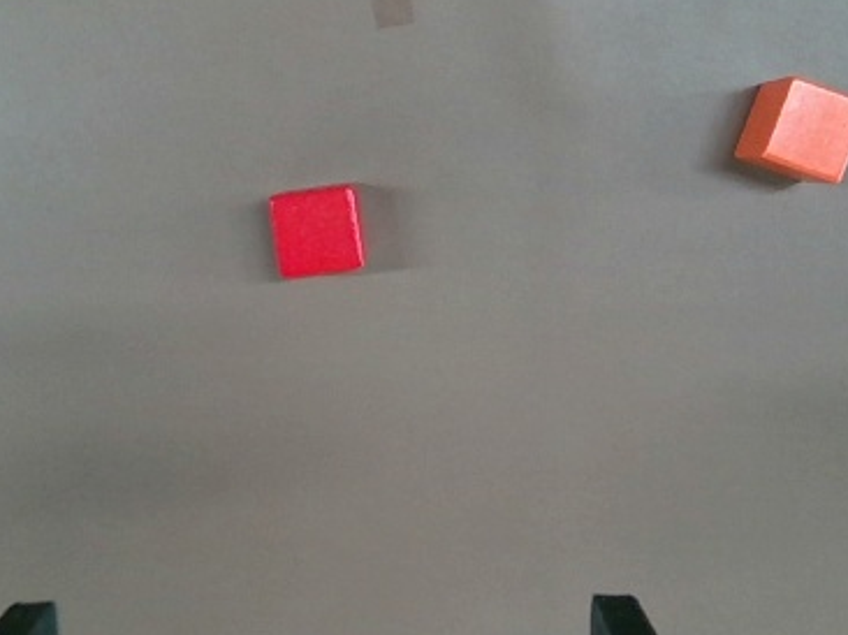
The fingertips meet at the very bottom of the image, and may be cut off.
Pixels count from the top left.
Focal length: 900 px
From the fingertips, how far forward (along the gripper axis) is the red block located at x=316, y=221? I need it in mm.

370 mm

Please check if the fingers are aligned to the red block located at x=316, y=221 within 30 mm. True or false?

false

